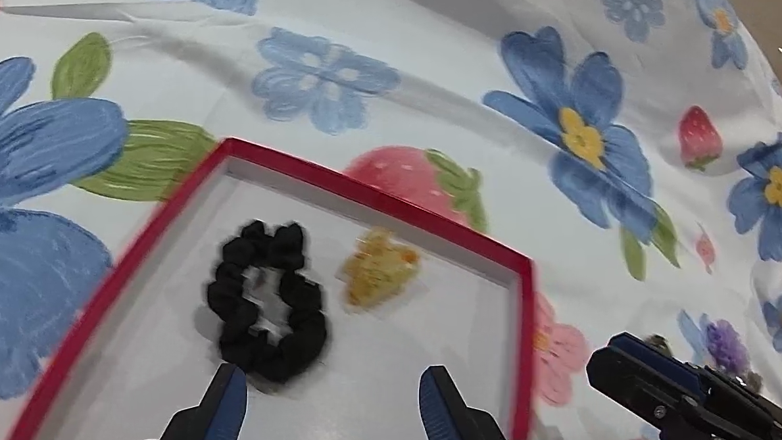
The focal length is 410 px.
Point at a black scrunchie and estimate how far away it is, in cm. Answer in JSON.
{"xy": [246, 344], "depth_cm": 17.8}
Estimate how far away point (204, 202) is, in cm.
22.6
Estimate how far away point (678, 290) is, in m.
0.34
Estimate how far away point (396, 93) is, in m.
0.30
